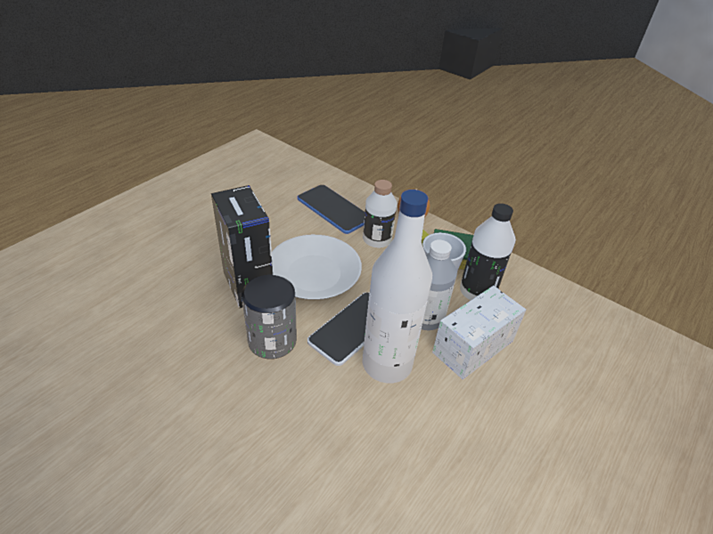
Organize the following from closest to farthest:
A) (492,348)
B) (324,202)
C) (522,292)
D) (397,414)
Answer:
(397,414), (492,348), (522,292), (324,202)

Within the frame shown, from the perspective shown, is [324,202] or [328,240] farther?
[324,202]

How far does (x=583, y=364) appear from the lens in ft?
2.602

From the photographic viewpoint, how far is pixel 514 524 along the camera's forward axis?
61.1cm

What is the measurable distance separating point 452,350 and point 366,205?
31.5cm

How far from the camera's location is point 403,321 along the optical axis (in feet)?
2.150

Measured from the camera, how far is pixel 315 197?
3.475ft

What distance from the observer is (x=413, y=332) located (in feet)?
2.235

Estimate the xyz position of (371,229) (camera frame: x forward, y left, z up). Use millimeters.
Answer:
(942, -27, 69)

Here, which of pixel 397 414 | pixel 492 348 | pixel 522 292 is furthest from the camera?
pixel 522 292

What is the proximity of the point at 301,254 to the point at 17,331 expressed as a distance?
0.455 m

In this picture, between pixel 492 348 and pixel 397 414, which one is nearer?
pixel 397 414

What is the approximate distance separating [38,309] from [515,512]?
29.60 inches

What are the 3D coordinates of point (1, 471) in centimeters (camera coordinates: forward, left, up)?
(62.2, 42.8, -24.7)

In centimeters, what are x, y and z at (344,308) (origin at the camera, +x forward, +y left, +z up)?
(83.9, 2.0, -6.7)

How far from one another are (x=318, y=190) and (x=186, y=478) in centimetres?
62.8

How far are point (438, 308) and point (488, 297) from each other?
78mm

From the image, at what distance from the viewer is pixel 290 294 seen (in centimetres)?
71.4

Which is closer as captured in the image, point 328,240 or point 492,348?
point 492,348

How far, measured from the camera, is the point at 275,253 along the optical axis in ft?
2.978

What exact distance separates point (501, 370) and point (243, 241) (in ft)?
1.405

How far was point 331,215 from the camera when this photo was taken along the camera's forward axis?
101.6 cm

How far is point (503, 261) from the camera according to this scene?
81.5 centimetres
